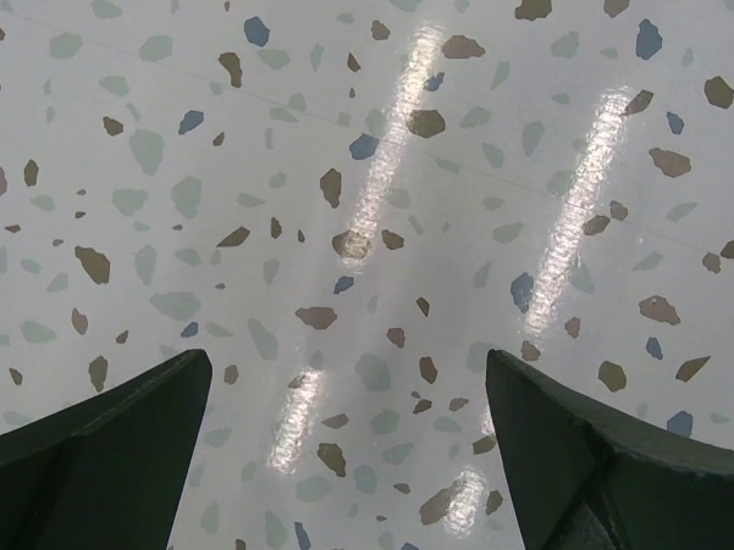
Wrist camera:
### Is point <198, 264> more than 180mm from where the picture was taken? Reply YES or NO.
YES

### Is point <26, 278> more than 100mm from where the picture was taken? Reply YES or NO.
YES

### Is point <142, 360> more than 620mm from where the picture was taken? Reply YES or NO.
NO

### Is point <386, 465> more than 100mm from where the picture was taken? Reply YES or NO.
YES

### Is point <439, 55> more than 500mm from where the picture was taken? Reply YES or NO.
NO

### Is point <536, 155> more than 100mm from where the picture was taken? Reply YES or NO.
YES

